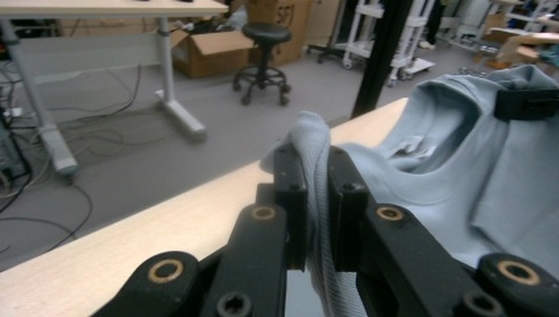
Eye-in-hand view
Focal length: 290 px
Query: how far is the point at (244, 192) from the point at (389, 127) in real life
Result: 1 foot.
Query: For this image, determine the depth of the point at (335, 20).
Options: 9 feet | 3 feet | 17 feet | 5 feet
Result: 9 feet
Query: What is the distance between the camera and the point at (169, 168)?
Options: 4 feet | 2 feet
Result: 4 feet
